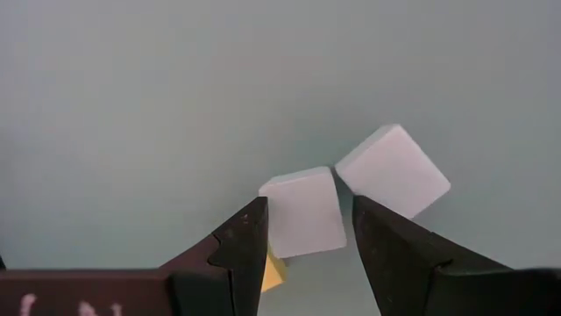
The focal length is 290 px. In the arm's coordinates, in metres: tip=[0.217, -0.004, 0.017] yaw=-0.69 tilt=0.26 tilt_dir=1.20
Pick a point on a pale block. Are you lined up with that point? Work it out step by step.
Pale block: pixel (301, 223)
Going straight down, the gripper lands at: (309, 210)
Offset right in the picture ≈ -0.003 m
Offset up in the picture ≈ -0.005 m
Picture right, in the arm's axes = (cos(yaw), sin(yaw)) = (cos(-0.69), sin(-0.69)) = (0.771, -0.637)
Picture up, in the arm's axes = (-sin(yaw), cos(yaw)) = (0.637, 0.771)
Move = offset right · picture right + offset up · picture up = -0.003 · (0.771, -0.637) + (-0.005) · (0.637, 0.771) = (-0.005, -0.002) m
New position = tip + move = (0.217, -0.004) + (-0.005, -0.002) = (0.212, -0.006) m
Distance to move = √((-0.005)² + (-0.002)²) = 0.005 m
Lined up (within 0.02 m)? 0.005 < 0.02, so yes
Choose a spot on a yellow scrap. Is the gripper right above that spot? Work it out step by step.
Yellow scrap: pixel (273, 274)
Going straight down, the gripper lands at: (309, 210)
Offset right in the picture ≈ -0.016 m
Offset up in the picture ≈ -0.033 m
Picture right, in the arm's axes = (cos(yaw), sin(yaw)) = (cos(-0.69), sin(-0.69)) = (0.771, -0.637)
Picture up, in the arm's axes = (-sin(yaw), cos(yaw)) = (0.637, 0.771)
Move = offset right · picture right + offset up · picture up = -0.016 · (0.771, -0.637) + (-0.033) · (0.637, 0.771) = (-0.033, -0.015) m
New position = tip + move = (0.217, -0.004) + (-0.033, -0.015) = (0.184, -0.019) m
Distance to move = √((-0.033)² + (-0.015)²) = 0.036 m
Lined up (within 0.02 m)? 0.036 ≥ 0.02, so no
